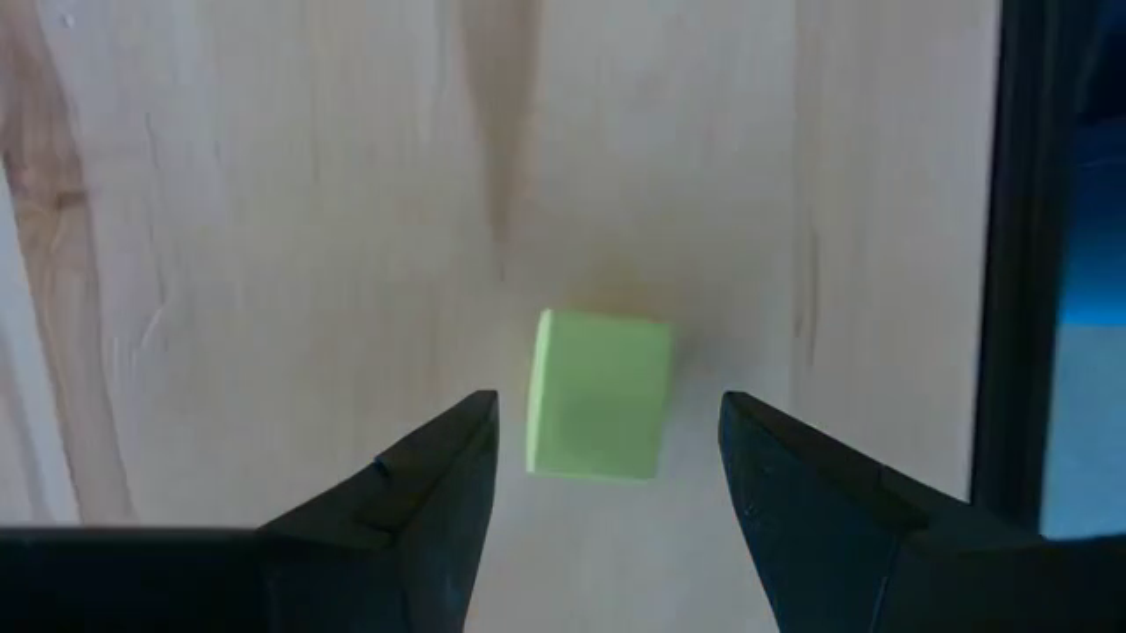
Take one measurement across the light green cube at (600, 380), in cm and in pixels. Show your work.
Physical size: about 3.6 cm
Opposite edges: (592, 478), (606, 315)
Apparent size = sqrt((606 - 592)^2 + (478 - 315)^2) = 164 px
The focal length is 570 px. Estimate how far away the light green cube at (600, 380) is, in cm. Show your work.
Depth = focal length * physical size / apparent size = 570 * 3.6 / 164 = 12.5 cm
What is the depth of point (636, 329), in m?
0.12
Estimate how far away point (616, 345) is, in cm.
12.5
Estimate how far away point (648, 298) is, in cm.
13.8
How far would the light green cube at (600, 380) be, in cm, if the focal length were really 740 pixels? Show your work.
Depth = focal length * physical size / apparent size = 740 * 3.6 / 164 = 16.2 cm
